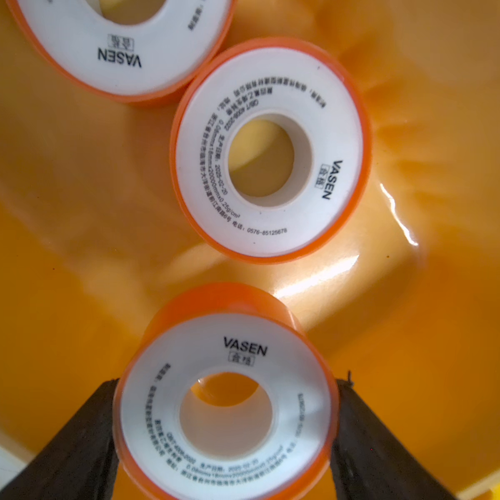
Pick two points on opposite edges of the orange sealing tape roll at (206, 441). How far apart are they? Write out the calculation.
Real size ≈ 6.4 cm
Edge pixels: (116, 391), (337, 391)
Size in the image = 337 − 116 = 221 px
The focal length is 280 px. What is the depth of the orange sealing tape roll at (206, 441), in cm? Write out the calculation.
Depth = focal length × real size ÷ size in the image = 280 × 6.4 ÷ 221 = 8.1 cm
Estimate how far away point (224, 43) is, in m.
0.105
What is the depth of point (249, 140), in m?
0.116
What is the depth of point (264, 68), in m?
0.087
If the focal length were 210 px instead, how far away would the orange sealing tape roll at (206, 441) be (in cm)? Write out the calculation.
Depth = focal length × real size ÷ size in the image = 210 × 6.4 ÷ 221 = 6.1 cm
